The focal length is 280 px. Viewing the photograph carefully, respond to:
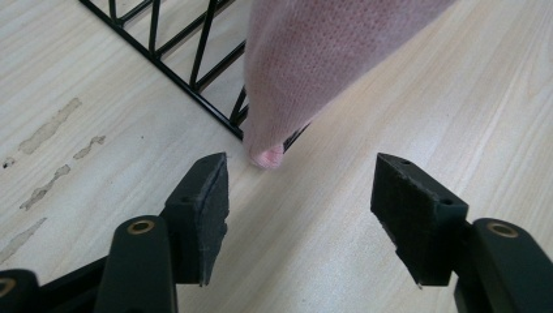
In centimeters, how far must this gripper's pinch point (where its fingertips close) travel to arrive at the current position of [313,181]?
5.5

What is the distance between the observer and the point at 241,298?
146 mm

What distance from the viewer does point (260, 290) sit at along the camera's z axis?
0.149 m

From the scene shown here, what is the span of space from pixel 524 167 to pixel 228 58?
206mm

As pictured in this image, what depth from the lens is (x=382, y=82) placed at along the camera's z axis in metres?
0.190

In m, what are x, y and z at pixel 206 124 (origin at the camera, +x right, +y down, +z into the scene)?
(-0.041, -0.019, 0.167)

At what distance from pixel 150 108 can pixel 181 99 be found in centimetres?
1.9

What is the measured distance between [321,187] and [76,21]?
0.182m

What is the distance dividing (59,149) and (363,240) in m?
0.176

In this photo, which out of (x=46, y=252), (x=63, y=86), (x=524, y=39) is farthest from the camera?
(x=524, y=39)

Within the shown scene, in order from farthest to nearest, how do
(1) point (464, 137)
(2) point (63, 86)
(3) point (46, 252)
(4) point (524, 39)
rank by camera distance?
(4) point (524, 39), (1) point (464, 137), (2) point (63, 86), (3) point (46, 252)

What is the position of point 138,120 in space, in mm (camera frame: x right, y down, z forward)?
(-79, -21, 163)

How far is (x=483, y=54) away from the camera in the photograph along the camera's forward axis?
206 millimetres

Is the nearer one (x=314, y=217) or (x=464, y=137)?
(x=314, y=217)

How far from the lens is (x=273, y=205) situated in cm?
16.0

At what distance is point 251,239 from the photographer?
15.4 cm

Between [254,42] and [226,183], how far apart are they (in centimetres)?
4.7

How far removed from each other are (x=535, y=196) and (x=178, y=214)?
0.728 feet

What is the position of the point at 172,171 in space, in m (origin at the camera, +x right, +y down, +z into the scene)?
(-0.058, 0.008, 0.158)

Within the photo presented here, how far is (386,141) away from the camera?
0.179 meters

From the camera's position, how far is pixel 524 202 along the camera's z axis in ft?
0.589

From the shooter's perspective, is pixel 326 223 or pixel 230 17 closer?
pixel 326 223

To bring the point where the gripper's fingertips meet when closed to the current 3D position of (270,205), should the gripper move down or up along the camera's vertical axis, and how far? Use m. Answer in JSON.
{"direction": "down", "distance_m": 0.020}

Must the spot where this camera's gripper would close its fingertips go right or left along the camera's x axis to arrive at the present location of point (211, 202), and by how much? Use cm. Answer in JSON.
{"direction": "left", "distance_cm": 2.8}

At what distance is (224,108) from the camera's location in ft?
0.560

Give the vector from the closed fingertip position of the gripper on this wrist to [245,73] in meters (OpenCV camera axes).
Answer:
(-0.020, -0.037, -0.014)
